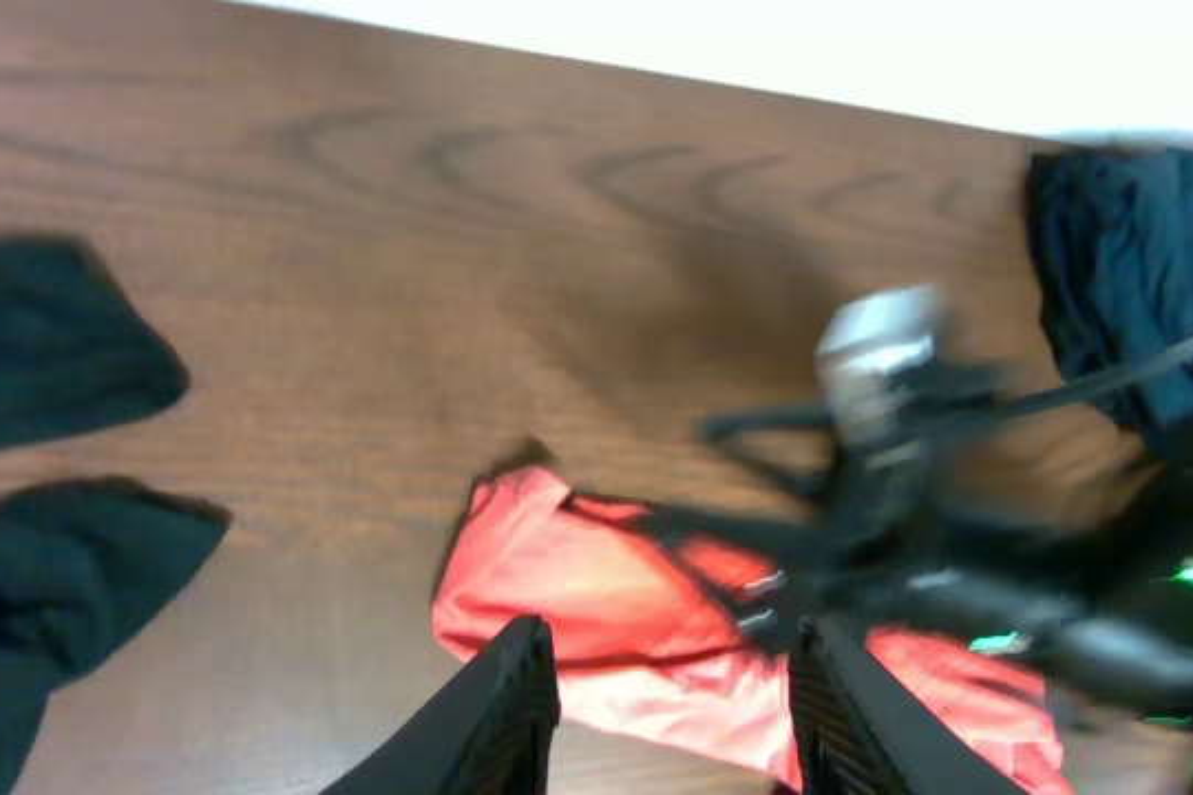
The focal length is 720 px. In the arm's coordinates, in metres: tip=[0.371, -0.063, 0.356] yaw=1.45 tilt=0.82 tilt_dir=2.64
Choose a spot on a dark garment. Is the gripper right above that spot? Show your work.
Dark garment: pixel (76, 372)
Spot straight below the gripper: (442, 618)
Gap right in the picture ≈ -0.197 m
Gap up in the picture ≈ 0.121 m
Picture right, in the arm's axes = (cos(yaw), sin(yaw)) = (cos(1.45), sin(1.45)) = (0.121, 0.993)
Picture up, in the arm's axes = (-sin(yaw), cos(yaw)) = (-0.993, 0.121)
Move = gap right × picture right + gap up × picture up = -0.197 × (0.121, 0.993) + 0.121 × (-0.993, 0.121) = (-0.144, -0.181) m
New position = tip + move = (0.371, -0.063) + (-0.144, -0.181) = (0.227, -0.244) m
Distance to move = √((-0.144)² + (-0.181)²) = 0.231 m
Lined up (within 0.02 m)? 0.231 ≥ 0.02, so no
